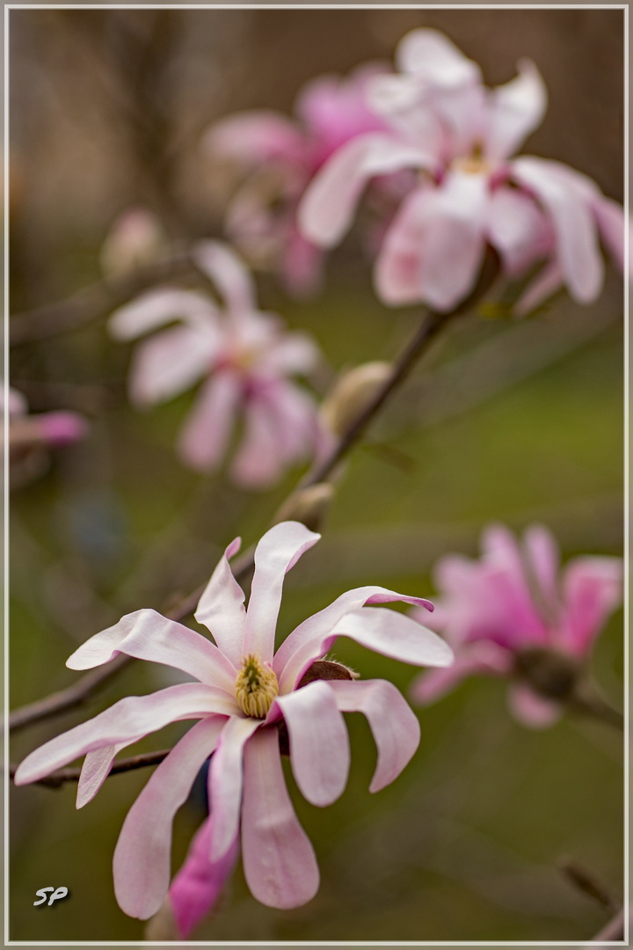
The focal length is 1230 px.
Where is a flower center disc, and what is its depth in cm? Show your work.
Pixel: (255, 687)
Opposite edges: (254, 654), (256, 719)
Span in the image = sqrt((256 - 254)**2 + (719 - 654)**2) = 65 px
Actual span ~ 1.5 cm
Distance = focal length * actual span / span in the image = 1230 * 1.5 / 65 = 28.4 cm
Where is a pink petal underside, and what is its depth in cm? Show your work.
Pixel: (126, 725)
Opposite edges: (15, 774), (222, 690)
Span in the image = sqrt((222 - 15)**2 + (774 - 690)**2) = 223 px
Actual span ~ 4.7 cm
Distance = focal length * actual span / span in the image = 1230 * 4.7 / 223 = 25.9 cm
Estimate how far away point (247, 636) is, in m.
0.28
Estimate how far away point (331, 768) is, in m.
0.25
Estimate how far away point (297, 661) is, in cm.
27.9
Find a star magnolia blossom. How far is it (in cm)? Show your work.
Pixel: (243, 731)
Opposite edges: (114, 879), (372, 586)
Span in the image = sqrt((372 - 114)**2 + (879 - 586)**2) = 390 px
Actual span ~ 8.4 cm
Distance = focal length * actual span / span in the image = 1230 * 8.4 / 390 = 26.5 cm
